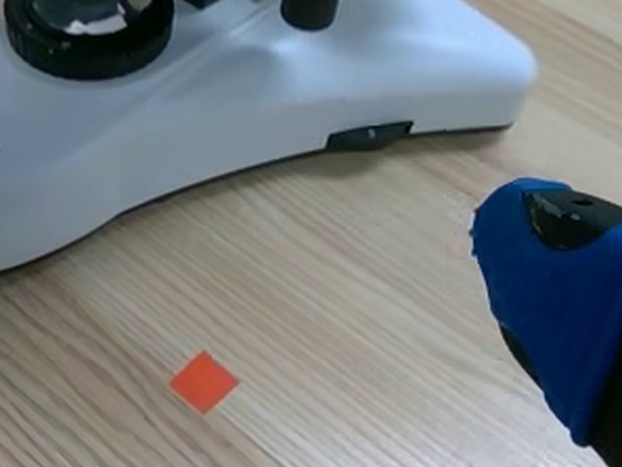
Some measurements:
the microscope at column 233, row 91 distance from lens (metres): 0.329
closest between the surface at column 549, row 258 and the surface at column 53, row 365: surface at column 549, row 258
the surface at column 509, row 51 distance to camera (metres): 0.400
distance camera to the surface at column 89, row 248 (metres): 0.341
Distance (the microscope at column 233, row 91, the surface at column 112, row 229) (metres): 0.080
